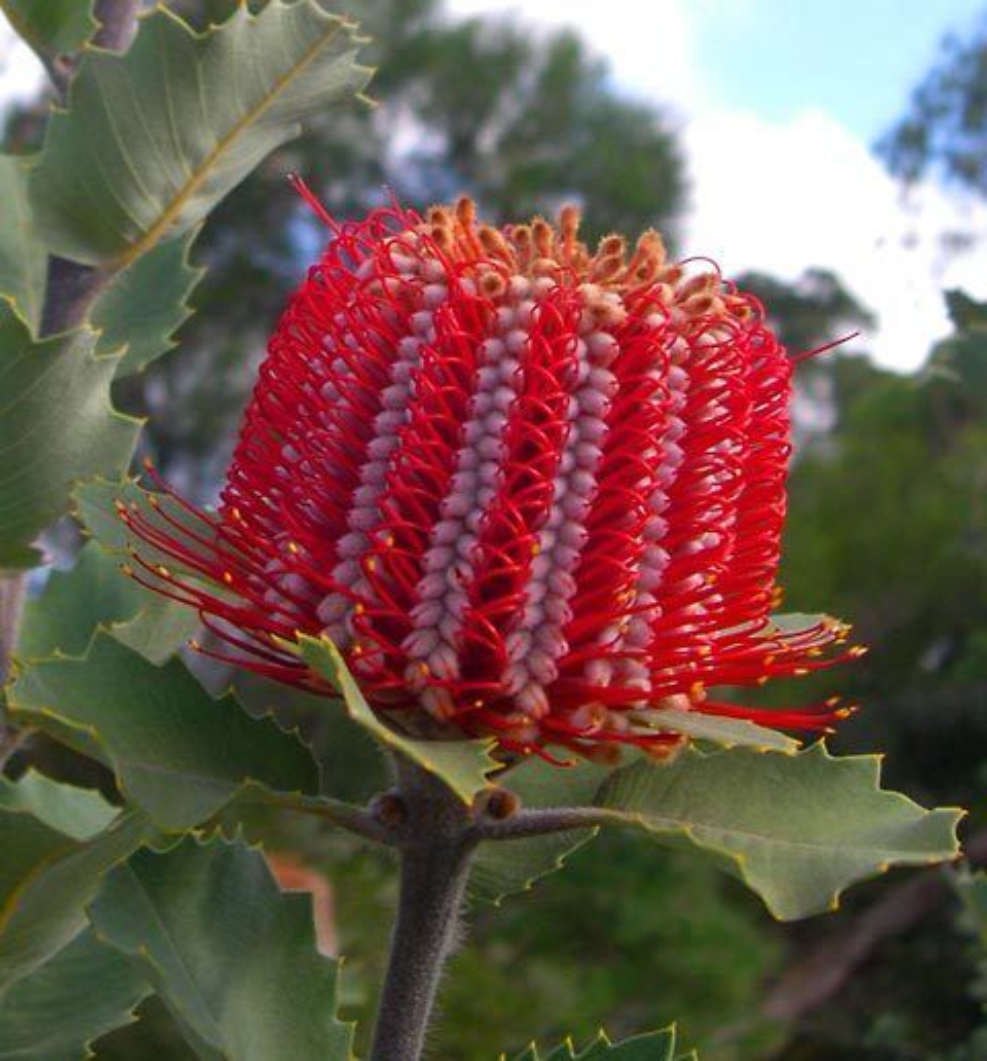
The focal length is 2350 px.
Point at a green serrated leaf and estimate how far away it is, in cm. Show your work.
Position in the image: (782, 821)
Endpoints: (601, 792), (955, 846)
Size in pixels = √((955 − 601)² + (846 − 792)²) = 358 px
Real size ≈ 4.9 cm
Distance = focal length × real size / size in pixels = 2350 × 4.9 / 358 = 32.2 cm
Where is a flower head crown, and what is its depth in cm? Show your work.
Position in the image: (506, 484)
Endpoints: (124, 515), (778, 521)
Size in pixels = √((778 − 124)² + (521 − 515)²) = 654 px
Real size ≈ 9.5 cm
Distance = focal length × real size / size in pixels = 2350 × 9.5 / 654 = 34.1 cm
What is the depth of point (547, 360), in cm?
33.5
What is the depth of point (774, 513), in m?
0.362
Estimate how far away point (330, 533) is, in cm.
34.6
